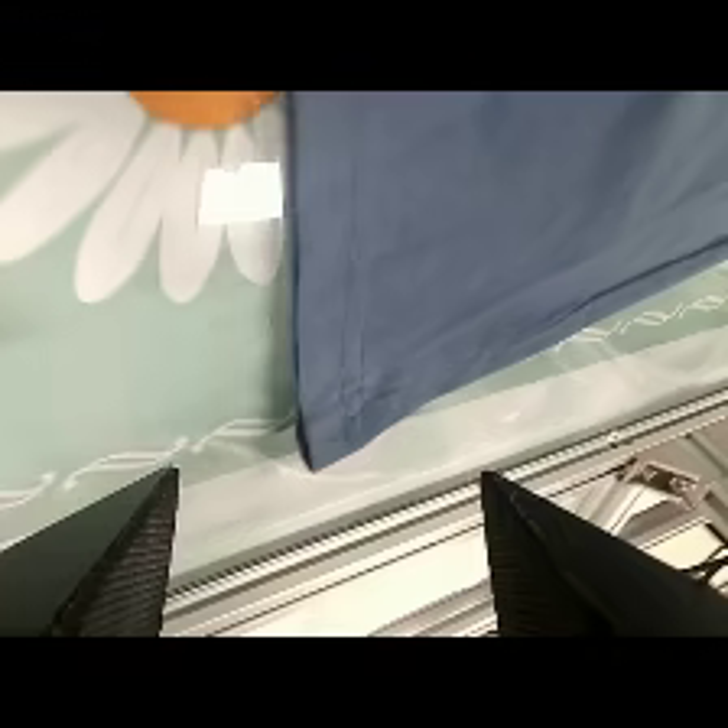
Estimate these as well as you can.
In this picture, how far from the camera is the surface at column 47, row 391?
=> 176 mm.
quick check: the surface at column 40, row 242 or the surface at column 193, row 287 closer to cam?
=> The surface at column 40, row 242.
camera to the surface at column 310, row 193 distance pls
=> 179 mm.
